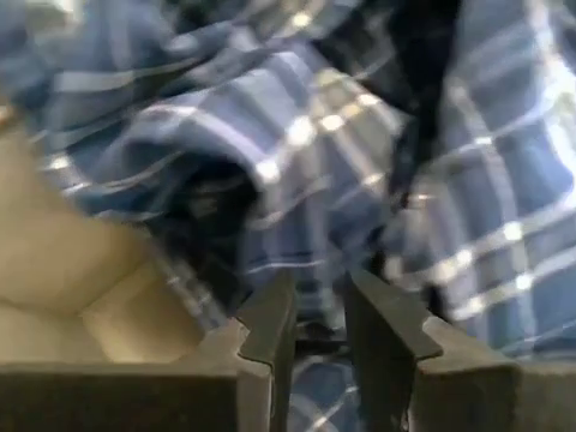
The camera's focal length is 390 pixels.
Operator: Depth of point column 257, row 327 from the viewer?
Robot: 0.069 meters.
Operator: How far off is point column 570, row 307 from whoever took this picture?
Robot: 0.128 meters.
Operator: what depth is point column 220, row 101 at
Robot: 0.117 meters.
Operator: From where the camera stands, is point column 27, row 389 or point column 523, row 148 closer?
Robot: Point column 27, row 389.
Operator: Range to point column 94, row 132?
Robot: 0.125 meters.
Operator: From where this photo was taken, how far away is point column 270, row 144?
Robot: 0.119 meters.
